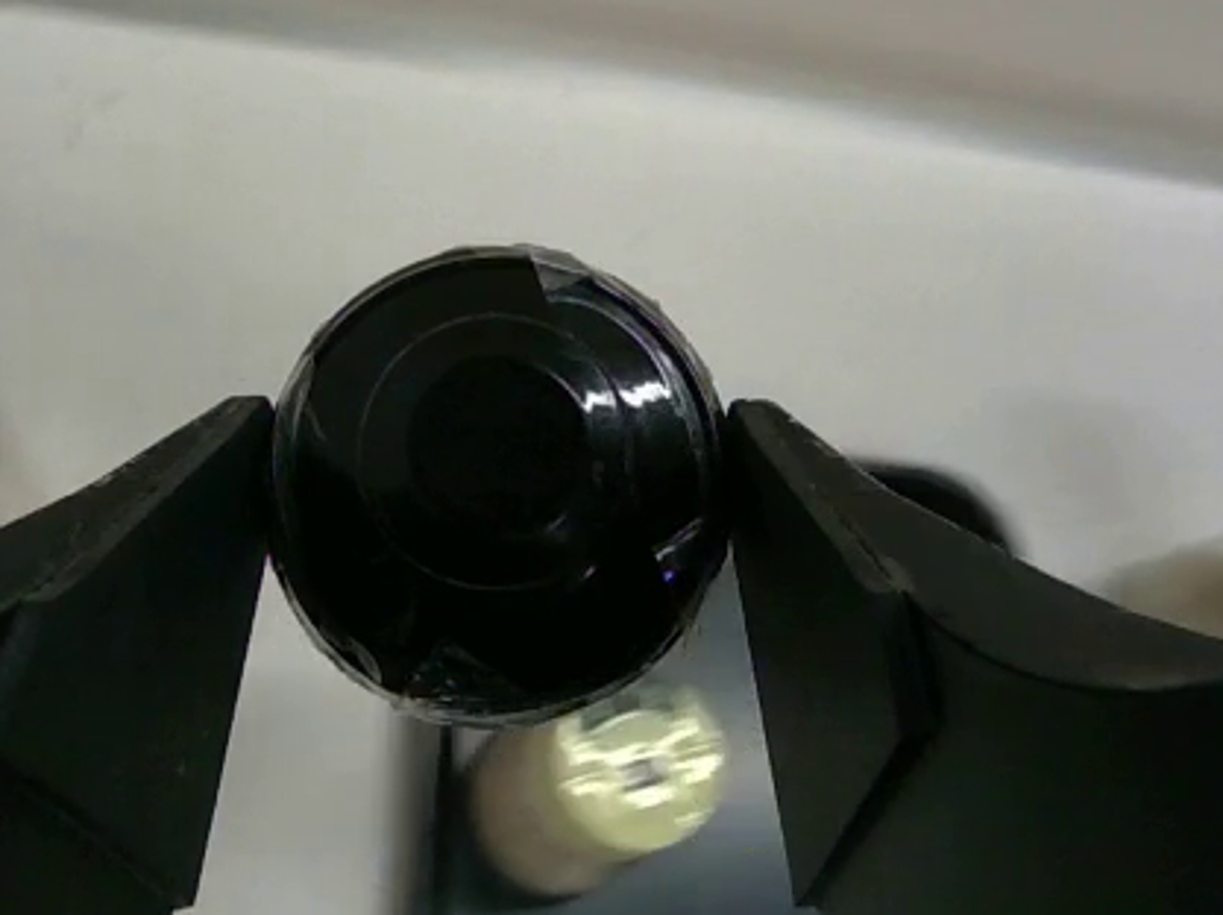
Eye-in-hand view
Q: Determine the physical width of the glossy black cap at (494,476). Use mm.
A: roughly 52 millimetres
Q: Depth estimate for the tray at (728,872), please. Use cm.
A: roughly 40.4 centimetres
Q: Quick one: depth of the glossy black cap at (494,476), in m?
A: roughly 0.129 metres
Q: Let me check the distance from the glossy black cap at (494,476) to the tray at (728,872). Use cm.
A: roughly 33.9 centimetres
